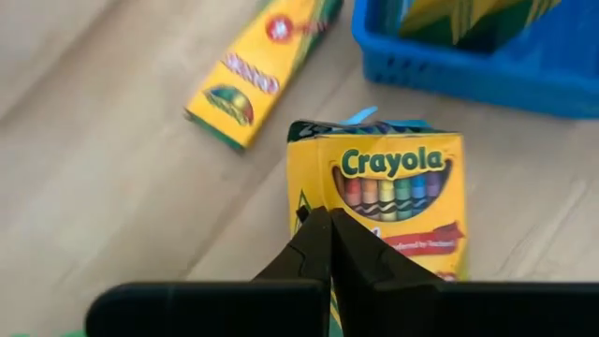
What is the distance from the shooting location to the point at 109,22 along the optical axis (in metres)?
0.176

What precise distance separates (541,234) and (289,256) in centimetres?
16.0

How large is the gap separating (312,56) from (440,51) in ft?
0.234

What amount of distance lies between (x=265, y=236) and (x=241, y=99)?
0.238ft

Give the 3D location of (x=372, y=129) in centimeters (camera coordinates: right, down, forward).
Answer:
(2.8, -1.7, 12.2)

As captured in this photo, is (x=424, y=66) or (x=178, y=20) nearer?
(x=424, y=66)

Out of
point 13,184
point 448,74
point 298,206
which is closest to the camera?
point 298,206

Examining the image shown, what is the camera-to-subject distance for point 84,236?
162mm

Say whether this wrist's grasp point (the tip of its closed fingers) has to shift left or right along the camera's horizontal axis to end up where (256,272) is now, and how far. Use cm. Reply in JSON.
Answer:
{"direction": "left", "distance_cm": 3.4}

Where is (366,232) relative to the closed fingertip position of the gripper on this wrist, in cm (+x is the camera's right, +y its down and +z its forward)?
(0.8, -0.2, -2.6)

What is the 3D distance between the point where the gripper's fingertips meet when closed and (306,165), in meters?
0.024

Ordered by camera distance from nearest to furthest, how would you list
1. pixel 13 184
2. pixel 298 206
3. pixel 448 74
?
pixel 298 206
pixel 448 74
pixel 13 184

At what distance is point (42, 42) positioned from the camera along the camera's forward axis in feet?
0.573

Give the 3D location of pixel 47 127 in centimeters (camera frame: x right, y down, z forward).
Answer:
(-14.4, -2.5, 16.9)

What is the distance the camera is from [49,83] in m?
0.172

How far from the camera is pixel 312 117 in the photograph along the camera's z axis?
0.168 metres

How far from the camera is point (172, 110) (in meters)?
0.170

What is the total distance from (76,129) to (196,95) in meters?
0.075

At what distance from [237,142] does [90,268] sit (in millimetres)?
104

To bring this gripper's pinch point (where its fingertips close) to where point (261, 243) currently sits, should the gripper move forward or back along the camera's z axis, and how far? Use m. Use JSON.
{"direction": "forward", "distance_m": 0.052}

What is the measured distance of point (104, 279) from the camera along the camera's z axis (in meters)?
0.160

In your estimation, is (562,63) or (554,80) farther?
(562,63)

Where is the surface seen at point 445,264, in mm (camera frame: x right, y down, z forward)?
(60, 39, 126)

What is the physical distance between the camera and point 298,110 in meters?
0.169

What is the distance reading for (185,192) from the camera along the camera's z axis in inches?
6.48

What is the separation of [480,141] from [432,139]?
2.41 inches

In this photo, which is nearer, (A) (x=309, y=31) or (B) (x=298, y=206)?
(B) (x=298, y=206)
